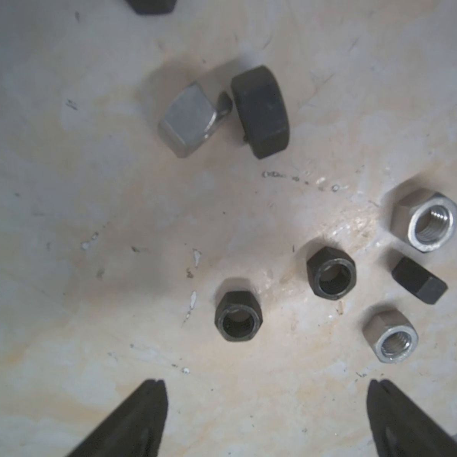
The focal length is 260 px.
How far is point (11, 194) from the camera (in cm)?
9.9
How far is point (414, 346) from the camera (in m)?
0.13
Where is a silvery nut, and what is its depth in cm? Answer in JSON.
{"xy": [188, 122], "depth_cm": 7.8}
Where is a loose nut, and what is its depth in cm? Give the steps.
Location: (419, 279)
Opposite edges: (410, 292), (426, 269)
Apparent size = √((426 − 410)² + (292 − 269)²) = 28 px
Physical size ≈ 1.2 cm
Distance = focal length × physical size / apparent size = 260 × 1.2 / 28 = 11.1 cm
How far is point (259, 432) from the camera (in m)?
0.16
